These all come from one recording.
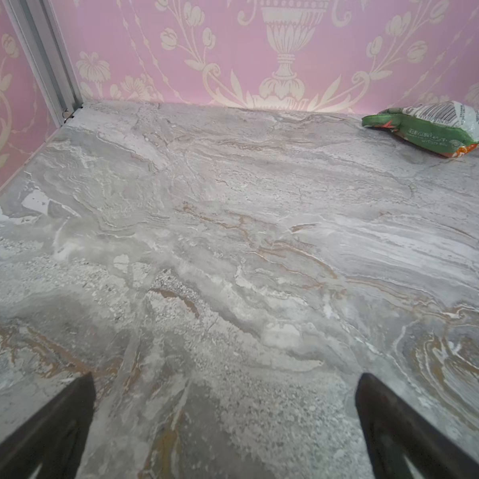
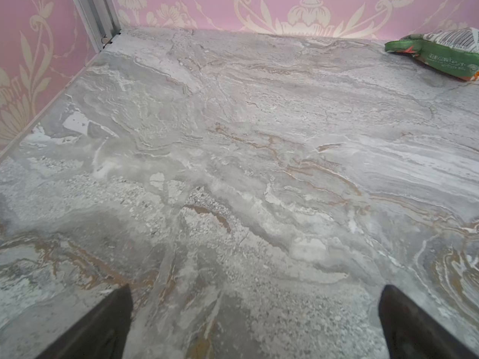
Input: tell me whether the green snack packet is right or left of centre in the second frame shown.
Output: Right
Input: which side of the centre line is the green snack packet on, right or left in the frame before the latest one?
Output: Right
